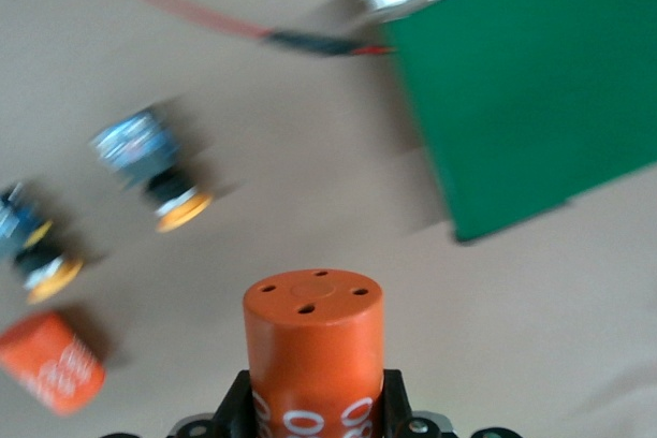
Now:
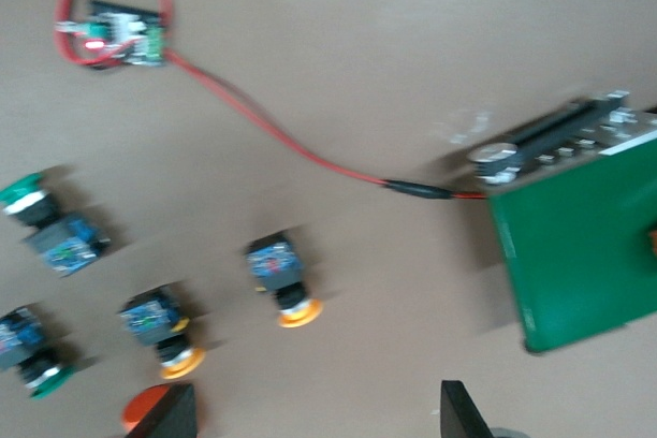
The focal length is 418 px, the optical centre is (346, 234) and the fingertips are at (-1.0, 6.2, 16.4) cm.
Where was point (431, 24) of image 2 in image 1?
out of view
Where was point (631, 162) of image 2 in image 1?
out of view
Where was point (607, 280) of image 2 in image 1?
[538, 140]
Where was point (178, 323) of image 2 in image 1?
[34, 233]
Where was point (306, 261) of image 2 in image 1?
[190, 146]
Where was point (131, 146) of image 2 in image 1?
out of view
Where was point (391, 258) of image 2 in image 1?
[293, 138]
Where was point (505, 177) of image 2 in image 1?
out of view
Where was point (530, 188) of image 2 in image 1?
[440, 5]
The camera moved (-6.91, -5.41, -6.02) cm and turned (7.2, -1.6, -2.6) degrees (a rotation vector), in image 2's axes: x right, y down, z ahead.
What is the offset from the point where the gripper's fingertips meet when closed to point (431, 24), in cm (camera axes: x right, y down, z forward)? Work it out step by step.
In image 1: out of view, so can't triangulate
Estimated depth ≈ 30.2 cm
Right of the camera ≈ 6.1 cm
Down from the camera ≈ -15.4 cm
From the fingertips = (right, down, depth) - fingertips = (6.1, -15.4, 30.2) - (-1.0, 6.2, 16.4) = (7.1, -21.6, 13.8) cm
Between the fingers? no
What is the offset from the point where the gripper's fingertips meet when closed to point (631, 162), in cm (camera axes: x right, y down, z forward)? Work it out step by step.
In image 1: out of view, so can't triangulate
Estimated depth ≈ 28.0 cm
Right of the camera ≈ 19.3 cm
Down from the camera ≈ -4.9 cm
From the fingertips = (right, down, depth) - fingertips = (19.3, -4.9, 28.0) - (-1.0, 6.2, 16.4) = (20.3, -11.1, 11.6) cm
Between the fingers? no
